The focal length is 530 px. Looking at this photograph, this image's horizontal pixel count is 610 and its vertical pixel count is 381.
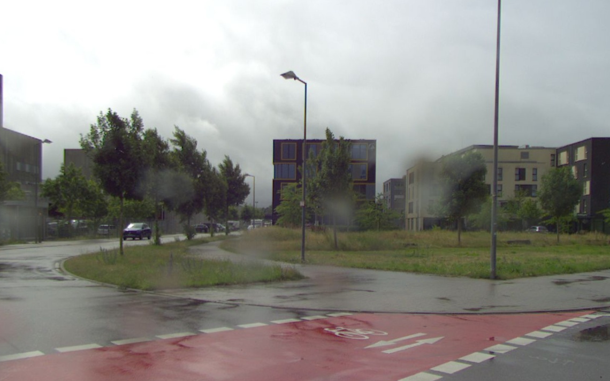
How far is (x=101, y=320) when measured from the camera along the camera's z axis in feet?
26.5

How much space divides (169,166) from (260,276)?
2057cm

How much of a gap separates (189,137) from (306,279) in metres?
30.5

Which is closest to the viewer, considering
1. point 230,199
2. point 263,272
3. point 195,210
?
point 263,272

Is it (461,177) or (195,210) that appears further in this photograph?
(195,210)

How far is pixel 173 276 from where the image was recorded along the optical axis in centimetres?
1408

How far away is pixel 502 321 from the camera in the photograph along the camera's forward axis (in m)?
8.93

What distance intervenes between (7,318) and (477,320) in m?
7.65

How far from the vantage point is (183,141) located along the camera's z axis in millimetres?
43627

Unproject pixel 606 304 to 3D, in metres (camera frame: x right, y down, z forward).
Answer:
(6.22, 2.28, 11.37)

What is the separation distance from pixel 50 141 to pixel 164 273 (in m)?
28.9

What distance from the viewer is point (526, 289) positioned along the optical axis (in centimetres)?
1318

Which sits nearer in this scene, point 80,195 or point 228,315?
point 228,315

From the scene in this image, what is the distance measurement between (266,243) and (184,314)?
22.7 m

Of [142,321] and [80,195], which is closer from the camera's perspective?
[142,321]

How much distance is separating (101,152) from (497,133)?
15.6 metres

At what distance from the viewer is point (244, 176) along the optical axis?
6590cm

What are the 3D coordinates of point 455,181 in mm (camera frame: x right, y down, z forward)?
(10618, -613, 39053)

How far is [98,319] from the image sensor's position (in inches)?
330

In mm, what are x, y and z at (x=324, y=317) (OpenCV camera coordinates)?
(322, 2091, 9021)

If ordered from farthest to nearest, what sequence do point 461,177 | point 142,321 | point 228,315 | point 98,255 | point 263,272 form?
point 461,177 > point 98,255 > point 263,272 > point 228,315 > point 142,321

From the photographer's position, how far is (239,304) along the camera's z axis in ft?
34.4

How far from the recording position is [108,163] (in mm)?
22161
